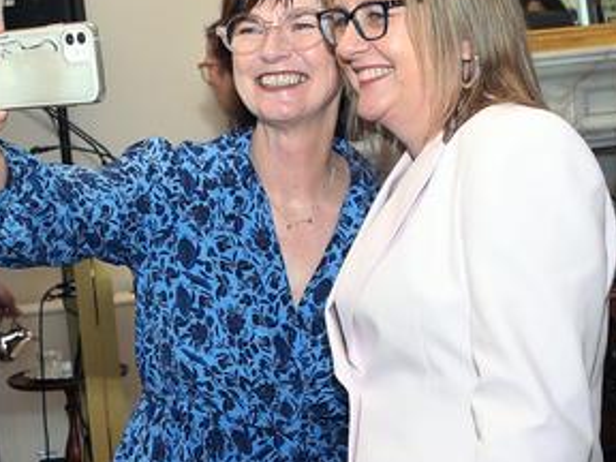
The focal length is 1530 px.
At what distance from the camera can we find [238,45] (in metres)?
2.14

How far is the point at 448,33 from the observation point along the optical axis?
1602 millimetres

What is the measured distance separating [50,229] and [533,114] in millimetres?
682

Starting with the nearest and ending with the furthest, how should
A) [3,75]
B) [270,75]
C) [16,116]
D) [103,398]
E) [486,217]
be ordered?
[486,217], [3,75], [270,75], [103,398], [16,116]

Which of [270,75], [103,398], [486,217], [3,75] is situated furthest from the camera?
[103,398]

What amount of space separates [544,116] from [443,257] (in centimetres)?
17

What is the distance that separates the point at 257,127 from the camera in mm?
2205

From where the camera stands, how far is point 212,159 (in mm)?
2155

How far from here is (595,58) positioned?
6.14m

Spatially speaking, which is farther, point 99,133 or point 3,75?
point 99,133

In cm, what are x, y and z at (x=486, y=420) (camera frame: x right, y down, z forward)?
(17, 18, 144)

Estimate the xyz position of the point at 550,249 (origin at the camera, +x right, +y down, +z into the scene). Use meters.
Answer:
(0.23, 0.02, 1.43)

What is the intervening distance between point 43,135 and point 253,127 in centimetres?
363

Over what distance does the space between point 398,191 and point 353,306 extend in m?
0.13

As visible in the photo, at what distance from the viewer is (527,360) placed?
142 cm

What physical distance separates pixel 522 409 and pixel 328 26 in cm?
54

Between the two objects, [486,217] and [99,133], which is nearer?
[486,217]

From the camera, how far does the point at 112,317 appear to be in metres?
4.51

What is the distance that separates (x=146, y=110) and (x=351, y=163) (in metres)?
3.69

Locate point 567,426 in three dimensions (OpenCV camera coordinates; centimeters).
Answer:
(24, 18, 143)

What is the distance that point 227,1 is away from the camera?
84.9 inches

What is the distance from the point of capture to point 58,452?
19.2 ft

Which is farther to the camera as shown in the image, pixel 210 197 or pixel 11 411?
pixel 11 411
